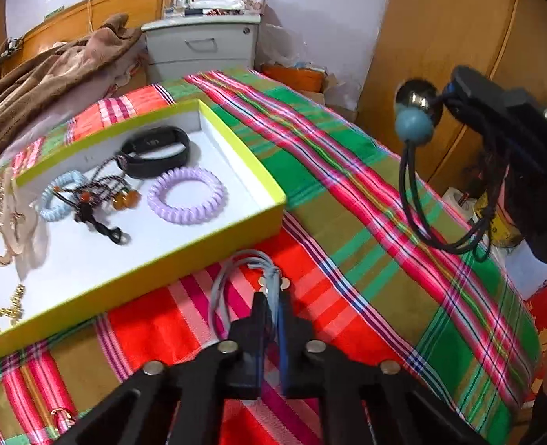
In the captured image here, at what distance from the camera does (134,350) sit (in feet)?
0.326

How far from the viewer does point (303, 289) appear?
13.7 cm

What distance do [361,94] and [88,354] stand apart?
4.887ft

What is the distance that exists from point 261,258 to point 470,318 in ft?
0.564

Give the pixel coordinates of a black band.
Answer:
(156, 151)

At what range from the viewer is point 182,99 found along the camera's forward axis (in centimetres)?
26.0

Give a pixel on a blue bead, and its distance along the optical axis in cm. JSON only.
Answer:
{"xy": [413, 125], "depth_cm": 6.6}

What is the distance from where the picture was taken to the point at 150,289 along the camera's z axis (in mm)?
118

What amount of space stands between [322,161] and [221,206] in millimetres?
103

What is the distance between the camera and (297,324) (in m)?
0.090

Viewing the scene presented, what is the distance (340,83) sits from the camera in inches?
45.40

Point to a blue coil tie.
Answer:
(50,206)

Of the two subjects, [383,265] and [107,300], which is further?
[383,265]

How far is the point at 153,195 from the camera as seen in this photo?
0.155 metres

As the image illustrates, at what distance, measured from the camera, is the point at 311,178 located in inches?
7.68

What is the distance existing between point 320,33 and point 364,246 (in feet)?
4.115

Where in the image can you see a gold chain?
[7, 310]

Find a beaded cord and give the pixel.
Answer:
[95,198]

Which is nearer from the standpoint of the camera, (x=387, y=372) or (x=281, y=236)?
(x=387, y=372)

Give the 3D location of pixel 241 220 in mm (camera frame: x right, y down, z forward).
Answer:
(-16, -1, 120)

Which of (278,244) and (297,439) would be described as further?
(278,244)

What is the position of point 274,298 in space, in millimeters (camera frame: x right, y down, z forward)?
(1, 37, 114)

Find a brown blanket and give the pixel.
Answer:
(39, 80)
